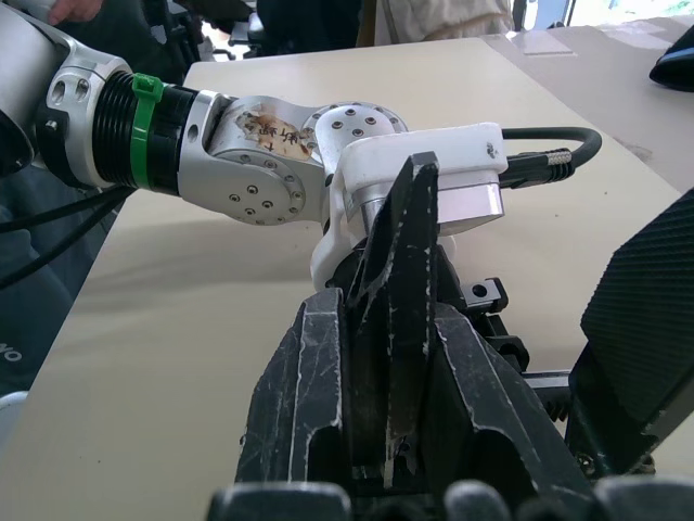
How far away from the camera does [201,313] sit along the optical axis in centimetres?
23.1

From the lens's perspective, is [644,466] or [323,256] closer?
[644,466]

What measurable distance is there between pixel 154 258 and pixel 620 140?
0.373 metres

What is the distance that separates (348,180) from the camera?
134 millimetres

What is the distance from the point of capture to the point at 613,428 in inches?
3.40

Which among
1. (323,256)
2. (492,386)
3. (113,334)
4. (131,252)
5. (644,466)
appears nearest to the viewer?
(492,386)

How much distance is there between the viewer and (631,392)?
3.12 inches

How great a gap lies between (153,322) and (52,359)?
0.163 feet

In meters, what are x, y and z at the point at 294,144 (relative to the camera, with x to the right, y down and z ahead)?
(-0.028, -0.055, 0.210)

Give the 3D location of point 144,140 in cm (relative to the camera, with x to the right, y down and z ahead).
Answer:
(-9.7, -5.5, 19.9)

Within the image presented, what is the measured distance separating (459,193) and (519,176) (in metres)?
0.029

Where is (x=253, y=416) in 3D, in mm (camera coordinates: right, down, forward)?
(-14, 23, 61)

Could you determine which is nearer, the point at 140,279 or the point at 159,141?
the point at 159,141

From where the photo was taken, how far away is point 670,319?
7.0 cm

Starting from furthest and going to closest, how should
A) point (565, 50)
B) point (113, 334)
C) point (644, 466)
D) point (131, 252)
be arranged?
1. point (565, 50)
2. point (131, 252)
3. point (113, 334)
4. point (644, 466)

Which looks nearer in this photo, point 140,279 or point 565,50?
point 140,279

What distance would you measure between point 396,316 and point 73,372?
0.202 metres

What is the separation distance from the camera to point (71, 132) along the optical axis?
0.193 meters

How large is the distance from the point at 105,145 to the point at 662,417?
22.5cm

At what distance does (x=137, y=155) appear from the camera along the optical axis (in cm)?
20.2

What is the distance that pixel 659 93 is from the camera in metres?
0.428

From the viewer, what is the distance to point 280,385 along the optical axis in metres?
0.064

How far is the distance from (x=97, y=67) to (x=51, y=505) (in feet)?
0.599
